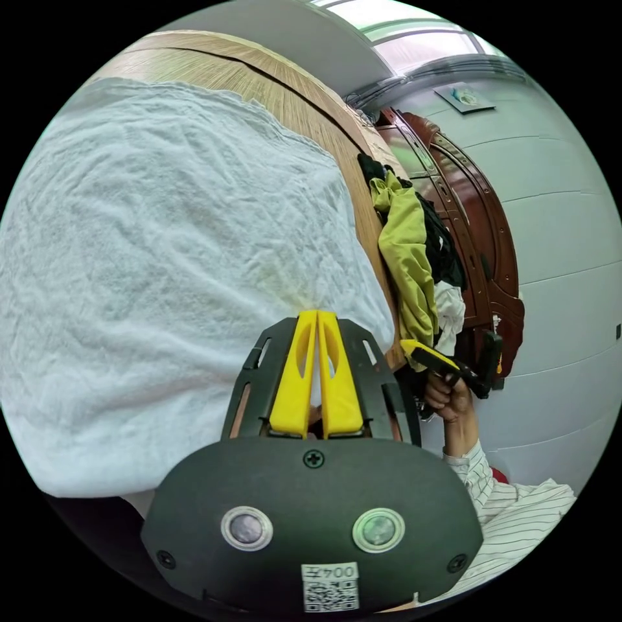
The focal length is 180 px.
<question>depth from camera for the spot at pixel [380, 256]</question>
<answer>18.3 inches.</answer>
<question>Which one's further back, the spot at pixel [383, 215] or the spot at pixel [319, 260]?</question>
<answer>The spot at pixel [383, 215].</answer>
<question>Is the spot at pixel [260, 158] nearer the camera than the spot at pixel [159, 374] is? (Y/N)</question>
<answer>N.</answer>
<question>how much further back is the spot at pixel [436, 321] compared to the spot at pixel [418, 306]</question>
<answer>5.0 inches.</answer>
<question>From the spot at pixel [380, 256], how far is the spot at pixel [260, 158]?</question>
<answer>15.0 inches.</answer>
